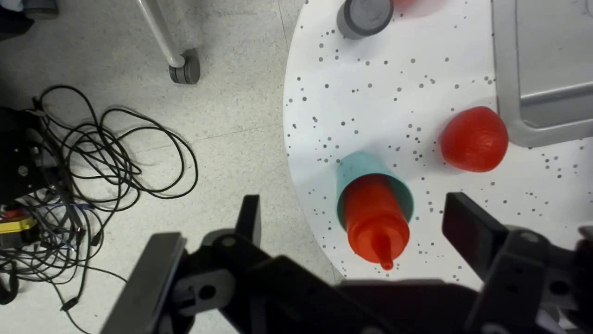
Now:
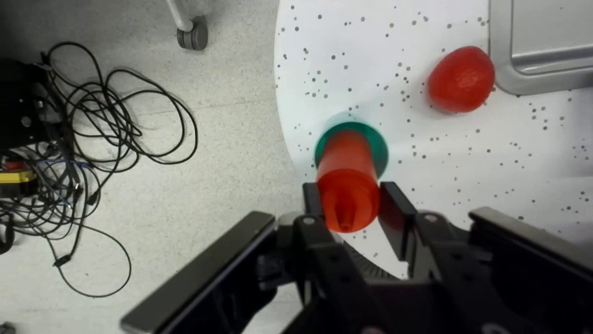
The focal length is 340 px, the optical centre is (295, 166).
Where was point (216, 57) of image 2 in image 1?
[210, 88]
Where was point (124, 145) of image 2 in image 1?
[124, 184]
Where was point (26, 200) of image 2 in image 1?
[28, 247]
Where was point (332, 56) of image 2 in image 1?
[342, 123]
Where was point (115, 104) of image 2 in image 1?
[111, 143]
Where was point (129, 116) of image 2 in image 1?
[127, 154]
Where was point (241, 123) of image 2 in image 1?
[240, 152]
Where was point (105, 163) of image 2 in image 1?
[106, 202]
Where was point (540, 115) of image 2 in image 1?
[553, 165]
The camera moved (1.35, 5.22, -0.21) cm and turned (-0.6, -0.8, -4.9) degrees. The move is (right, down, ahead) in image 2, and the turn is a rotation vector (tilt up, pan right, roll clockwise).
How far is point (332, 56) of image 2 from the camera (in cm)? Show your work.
In image 1: (342, 123)
Lens distortion: small
Corrected for the turn = (342, 123) rotated by (0.6, 0.8, 4.9) degrees = (351, 124)
Shift in y = 124 - 56 = 68 px
Pixels from centre = 124 - 166 = -42 px
Depth = (focal length * move down - pixels from centre * move ahead) / shift = (340 * 5.22 - (-42) * (-0.21)) / 68 = (1774.8 - 8.82) / 68 = 1765.98 / 68 = 26.0 cm
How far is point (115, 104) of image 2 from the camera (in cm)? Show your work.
In image 1: (111, 143)
Lens distortion: small
Corrected for the turn = (111, 143) rotated by (0.6, 0.8, 4.9) degrees = (120, 124)
Shift in y = 124 - 104 = 20 px
Pixels from centre = 124 - 166 = -42 px
Depth = (focal length * move down - pixels from centre * move ahead) / shift = (340 * 5.22 - (-42) * (-0.21)) / 20 = (1774.8 - 8.82) / 20 = 1765.98 / 20 = 88.3 cm
